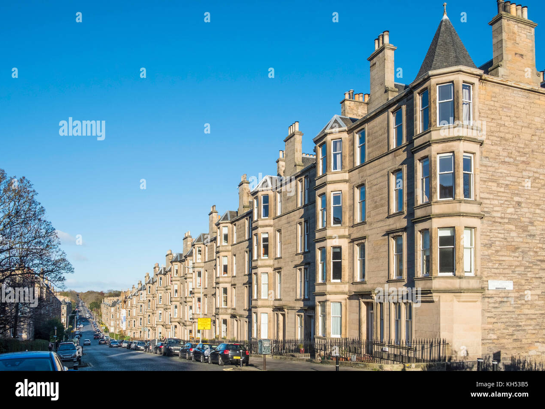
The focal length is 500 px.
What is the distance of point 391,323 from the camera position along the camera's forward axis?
26164 millimetres

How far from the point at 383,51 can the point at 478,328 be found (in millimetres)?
16457

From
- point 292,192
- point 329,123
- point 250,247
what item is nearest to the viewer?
point 329,123

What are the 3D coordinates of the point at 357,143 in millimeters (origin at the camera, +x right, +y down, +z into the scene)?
(5281, -3800, 30960)

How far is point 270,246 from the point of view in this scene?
44531 millimetres

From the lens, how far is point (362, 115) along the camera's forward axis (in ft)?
117

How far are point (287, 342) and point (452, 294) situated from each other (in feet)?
59.0

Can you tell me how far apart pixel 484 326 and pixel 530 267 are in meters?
4.31

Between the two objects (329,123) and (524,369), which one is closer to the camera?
(524,369)

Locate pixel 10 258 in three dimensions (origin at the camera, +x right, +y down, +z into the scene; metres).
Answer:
(-21.29, 4.39, 40.29)

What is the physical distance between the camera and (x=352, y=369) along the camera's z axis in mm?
23755

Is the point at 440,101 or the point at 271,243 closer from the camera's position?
the point at 440,101

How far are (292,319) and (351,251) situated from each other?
11.4m

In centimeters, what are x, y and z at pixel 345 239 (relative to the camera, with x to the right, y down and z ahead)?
(454, 219, 3085)

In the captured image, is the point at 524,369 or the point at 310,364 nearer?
the point at 524,369

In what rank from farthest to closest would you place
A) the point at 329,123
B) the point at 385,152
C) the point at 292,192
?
the point at 292,192 > the point at 329,123 > the point at 385,152

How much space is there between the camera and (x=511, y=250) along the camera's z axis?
24.2 metres

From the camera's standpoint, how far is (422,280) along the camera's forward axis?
23306 mm

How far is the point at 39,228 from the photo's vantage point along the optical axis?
4260 cm

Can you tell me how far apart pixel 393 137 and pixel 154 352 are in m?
37.6

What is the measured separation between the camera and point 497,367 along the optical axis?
21.9 metres

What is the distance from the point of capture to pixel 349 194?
103 ft

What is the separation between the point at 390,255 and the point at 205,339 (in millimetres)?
37206
